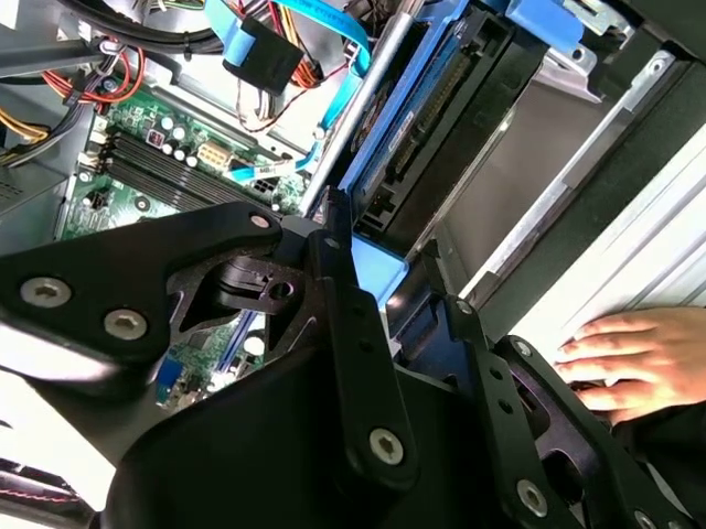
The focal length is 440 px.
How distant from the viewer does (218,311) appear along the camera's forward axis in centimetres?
10.3

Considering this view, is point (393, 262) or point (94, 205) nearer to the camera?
point (393, 262)

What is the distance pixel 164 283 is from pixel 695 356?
44.4cm

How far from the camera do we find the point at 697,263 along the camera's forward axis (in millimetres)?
372

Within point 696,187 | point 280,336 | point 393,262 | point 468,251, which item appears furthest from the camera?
point 696,187

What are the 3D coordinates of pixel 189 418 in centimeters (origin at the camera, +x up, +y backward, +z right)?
(-2.2, -6.2, -2.3)

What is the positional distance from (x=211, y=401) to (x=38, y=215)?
33.4 centimetres

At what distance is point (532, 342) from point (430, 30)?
1.121 feet

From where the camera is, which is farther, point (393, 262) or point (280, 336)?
point (393, 262)

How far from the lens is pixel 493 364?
0.097 meters

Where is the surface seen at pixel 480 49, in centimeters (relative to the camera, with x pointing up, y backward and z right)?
(6.2, -12.5, 3.7)

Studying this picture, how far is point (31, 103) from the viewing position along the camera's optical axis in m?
0.306

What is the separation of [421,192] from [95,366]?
10.8 cm

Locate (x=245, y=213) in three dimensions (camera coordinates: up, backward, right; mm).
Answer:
(12, -107, -26)

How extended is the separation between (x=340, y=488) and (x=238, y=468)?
0.047 feet

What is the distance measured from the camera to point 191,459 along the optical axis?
56 mm

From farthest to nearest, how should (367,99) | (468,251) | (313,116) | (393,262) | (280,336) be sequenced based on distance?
(313,116) → (468,251) → (367,99) → (393,262) → (280,336)

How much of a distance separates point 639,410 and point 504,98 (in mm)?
383

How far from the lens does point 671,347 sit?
369 mm

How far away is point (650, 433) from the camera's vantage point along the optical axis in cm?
66.5

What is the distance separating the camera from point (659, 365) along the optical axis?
36.7 centimetres

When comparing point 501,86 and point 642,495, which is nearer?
point 642,495

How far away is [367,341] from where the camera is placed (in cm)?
8.3
